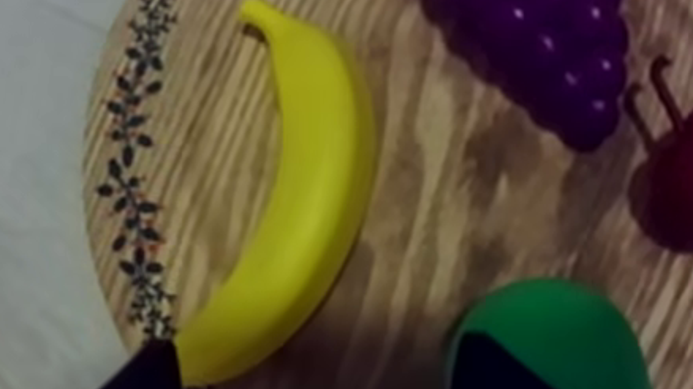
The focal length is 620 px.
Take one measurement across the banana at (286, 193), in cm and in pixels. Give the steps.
True size ≈ 13.2 cm
Endpoints: (252, 367), (319, 27)
Size in pixels = √((319 - 252)² + (367 - 27)²) = 347 px
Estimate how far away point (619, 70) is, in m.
0.20
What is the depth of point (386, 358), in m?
0.24
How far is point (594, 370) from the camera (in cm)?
16.4
